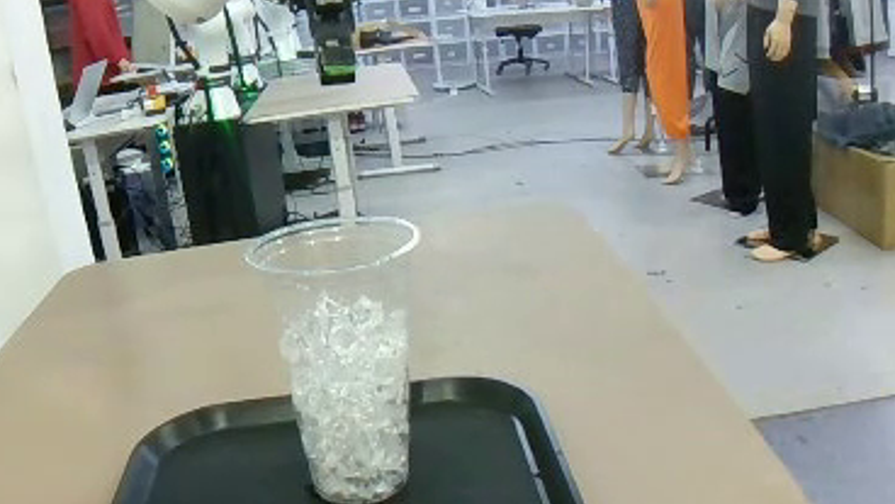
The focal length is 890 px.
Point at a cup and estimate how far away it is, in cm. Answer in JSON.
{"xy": [331, 271], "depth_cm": 42.5}
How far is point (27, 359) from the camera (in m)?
0.773
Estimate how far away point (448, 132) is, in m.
5.452
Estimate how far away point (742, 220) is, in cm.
346.5
